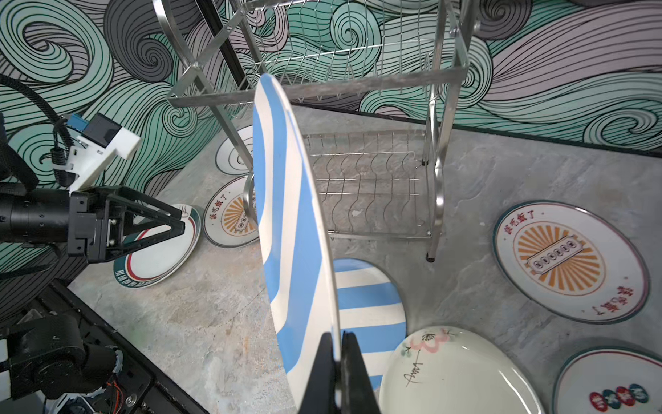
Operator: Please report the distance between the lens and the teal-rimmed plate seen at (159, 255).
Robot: 57.0cm
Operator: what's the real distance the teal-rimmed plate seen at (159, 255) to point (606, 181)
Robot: 94.2cm
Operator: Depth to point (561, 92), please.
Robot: 50.3cm
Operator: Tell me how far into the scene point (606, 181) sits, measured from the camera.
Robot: 45.8cm
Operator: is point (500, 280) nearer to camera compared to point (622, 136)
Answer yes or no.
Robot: Yes
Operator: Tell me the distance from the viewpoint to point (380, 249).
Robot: 47.4cm
